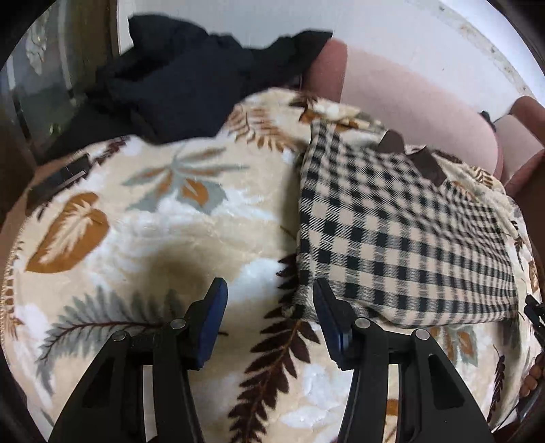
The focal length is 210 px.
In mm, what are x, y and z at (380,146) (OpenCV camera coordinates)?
(207, -155, 335)

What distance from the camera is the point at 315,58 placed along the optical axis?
15.66 inches

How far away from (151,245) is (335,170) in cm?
22.0

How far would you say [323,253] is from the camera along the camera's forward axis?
17.5 centimetres

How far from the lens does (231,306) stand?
16.2 centimetres

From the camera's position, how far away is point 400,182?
0.234 metres

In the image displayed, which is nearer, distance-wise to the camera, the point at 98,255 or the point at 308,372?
the point at 308,372

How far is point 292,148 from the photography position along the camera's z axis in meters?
0.312

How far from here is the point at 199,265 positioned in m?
0.171

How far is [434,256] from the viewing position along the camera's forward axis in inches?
6.71

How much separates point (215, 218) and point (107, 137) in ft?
1.097

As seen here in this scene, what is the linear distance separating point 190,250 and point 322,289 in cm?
12.0

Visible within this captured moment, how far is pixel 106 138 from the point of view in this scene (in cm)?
29.1

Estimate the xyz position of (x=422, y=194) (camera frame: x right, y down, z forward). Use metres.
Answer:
(0.203, -0.045, 0.225)

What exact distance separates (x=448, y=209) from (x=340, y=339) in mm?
274

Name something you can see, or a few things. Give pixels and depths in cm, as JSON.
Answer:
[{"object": "folded black-and-beige checked garment", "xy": [402, 235], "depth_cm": 17.8}]

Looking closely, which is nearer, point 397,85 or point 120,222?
point 120,222

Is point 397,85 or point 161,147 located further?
point 397,85
